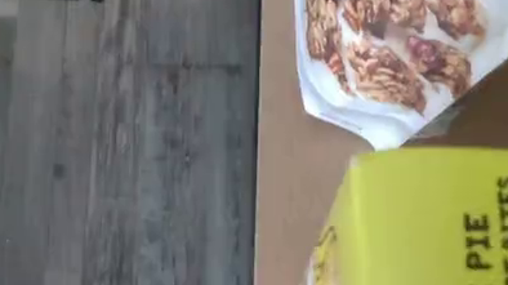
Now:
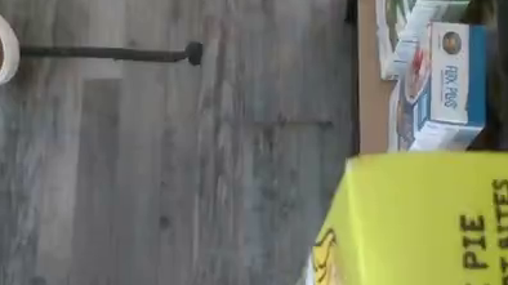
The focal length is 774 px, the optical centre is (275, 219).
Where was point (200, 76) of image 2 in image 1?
[102, 14]
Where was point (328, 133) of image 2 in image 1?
[235, 78]
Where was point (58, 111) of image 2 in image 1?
out of view
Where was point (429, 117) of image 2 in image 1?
hidden
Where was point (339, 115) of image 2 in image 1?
[248, 59]
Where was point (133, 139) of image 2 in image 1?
[28, 83]
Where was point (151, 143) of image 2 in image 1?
[47, 87]
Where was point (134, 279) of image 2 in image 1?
[26, 231]
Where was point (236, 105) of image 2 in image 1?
[139, 46]
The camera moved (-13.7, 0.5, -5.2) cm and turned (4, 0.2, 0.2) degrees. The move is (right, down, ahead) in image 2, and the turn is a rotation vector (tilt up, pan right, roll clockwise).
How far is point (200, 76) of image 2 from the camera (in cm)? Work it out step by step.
Match in image 1: (102, 14)
Lens distortion: small
With the camera's turn undone = (102, 14) rotated by (-4, -0.2, -0.2) degrees = (101, 71)
Parallax in x = 101 − 200 = -99 px
Pixels from centre = 101 − 275 = -174 px
Depth = (focal length × move right − pixels from centre × move ahead) ÷ parallax = (774 × (-13.7) − (-174) × (-5.2)) ÷ (-99) = (-10603.8 − 904.8) ÷ (-99) = -11508.6 ÷ (-99) = 116.2 cm
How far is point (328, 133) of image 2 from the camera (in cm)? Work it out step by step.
Match in image 1: (235, 78)
Lens distortion: small
With the camera's turn undone = (235, 78) rotated by (-4, -0.2, -0.2) degrees = (232, 133)
Parallax in x = 232 − 328 = -96 px
Pixels from centre = 232 − 275 = -43 px
Depth = (focal length × move right − pixels from centre × move ahead) ÷ parallax = (774 × (-13.7) − (-43) × (-5.2)) ÷ (-96) = (-10603.8 − 223.6) ÷ (-96) = -10827.4 ÷ (-96) = 112.8 cm
